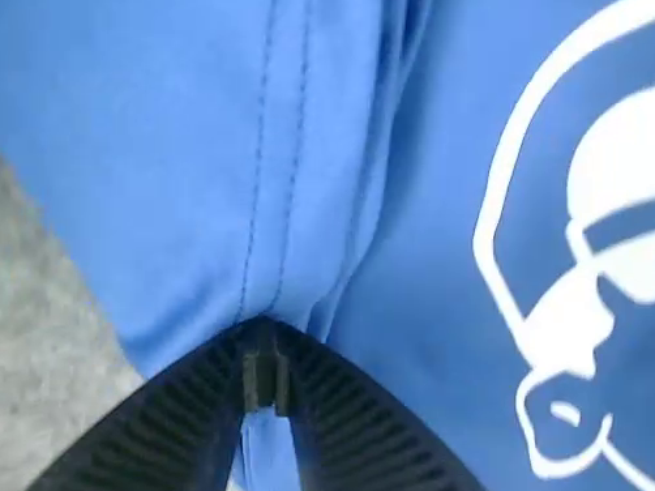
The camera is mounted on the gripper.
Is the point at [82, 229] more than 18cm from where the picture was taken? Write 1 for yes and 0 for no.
0

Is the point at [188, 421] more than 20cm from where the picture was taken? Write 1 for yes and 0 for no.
0

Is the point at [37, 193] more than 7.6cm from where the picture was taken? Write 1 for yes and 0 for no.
1

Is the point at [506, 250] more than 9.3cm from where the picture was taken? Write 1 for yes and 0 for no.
1

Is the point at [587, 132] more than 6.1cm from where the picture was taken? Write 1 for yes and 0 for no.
1

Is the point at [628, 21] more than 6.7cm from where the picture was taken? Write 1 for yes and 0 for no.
1

